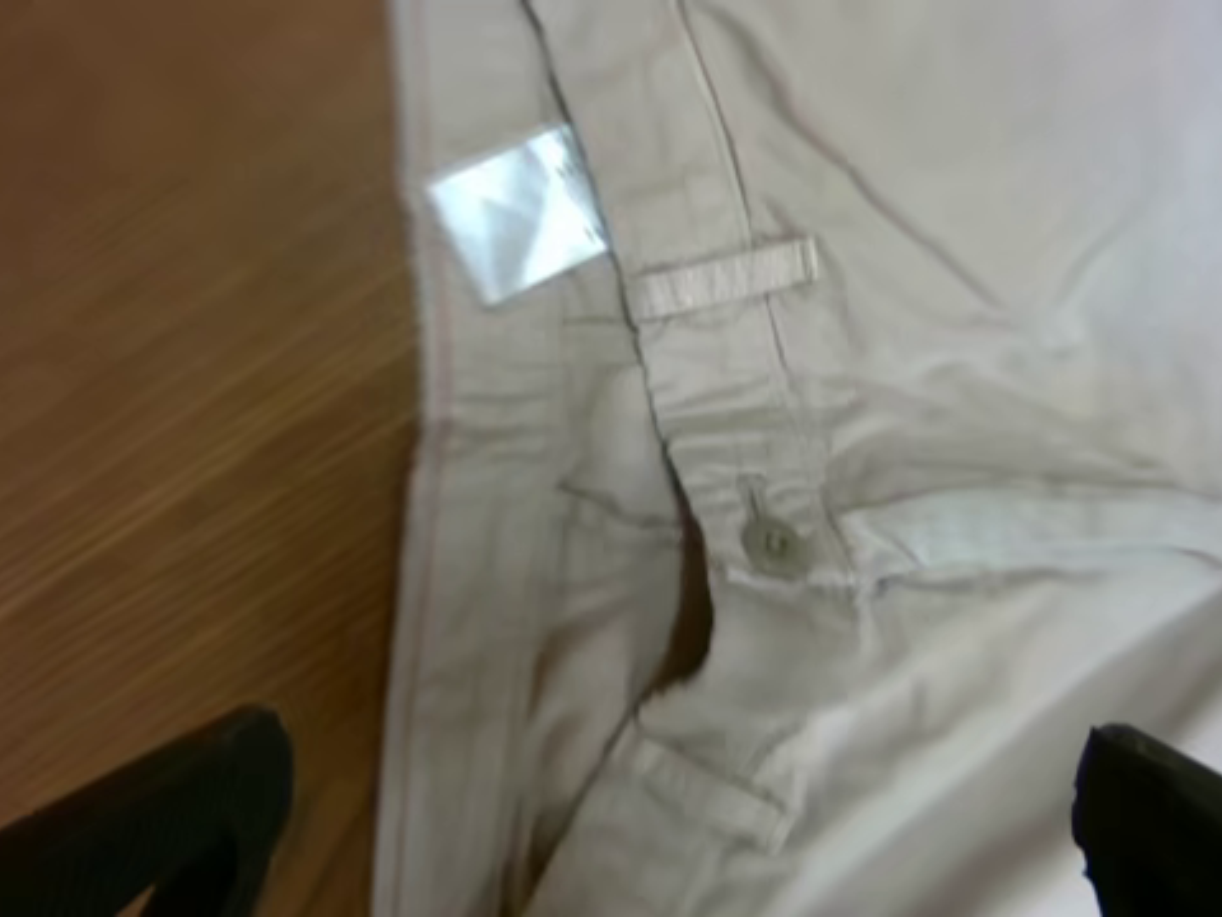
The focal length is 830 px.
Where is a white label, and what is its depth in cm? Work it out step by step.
Position in the image: (520, 210)
Endpoints: (454, 246), (590, 183)
Apparent span = √((590 - 454)² + (246 - 183)²) = 150 px
Actual span ≈ 4.4 cm
Depth = focal length · actual span / apparent span = 830 · 4.4 / 150 = 24.3 cm
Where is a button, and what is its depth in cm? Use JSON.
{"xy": [767, 541], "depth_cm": 25.2}
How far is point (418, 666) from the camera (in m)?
0.245
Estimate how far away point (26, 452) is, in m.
0.233
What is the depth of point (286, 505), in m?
0.240
